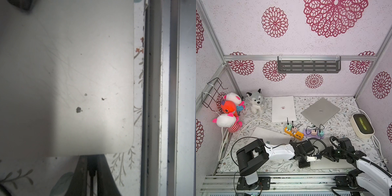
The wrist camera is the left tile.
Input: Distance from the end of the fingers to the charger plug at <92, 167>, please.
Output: 9 millimetres
